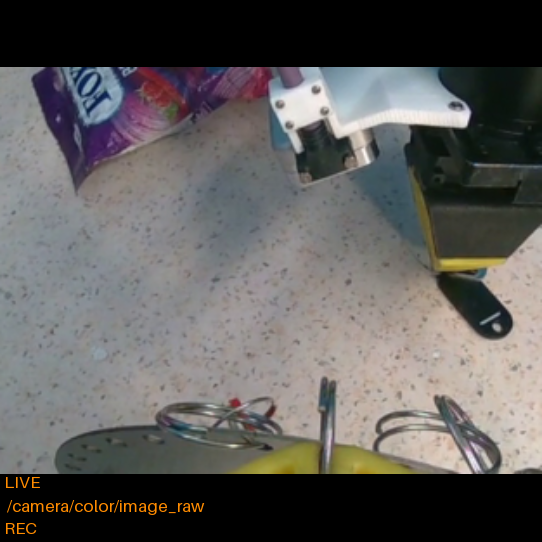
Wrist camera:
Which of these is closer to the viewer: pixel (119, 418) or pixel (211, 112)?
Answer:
Pixel (119, 418).
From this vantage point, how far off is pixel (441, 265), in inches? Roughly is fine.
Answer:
10 in.
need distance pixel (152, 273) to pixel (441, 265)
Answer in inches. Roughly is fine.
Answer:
6 in.
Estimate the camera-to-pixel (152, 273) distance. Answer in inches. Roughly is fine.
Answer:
13 in.
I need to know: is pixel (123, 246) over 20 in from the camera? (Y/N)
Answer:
N.
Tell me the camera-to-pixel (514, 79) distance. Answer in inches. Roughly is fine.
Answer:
8 in.
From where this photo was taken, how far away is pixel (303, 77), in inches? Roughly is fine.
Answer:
8 in.
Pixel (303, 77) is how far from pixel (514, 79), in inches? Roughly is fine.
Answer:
3 in.
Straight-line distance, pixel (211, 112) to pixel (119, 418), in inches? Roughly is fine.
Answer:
9 in.
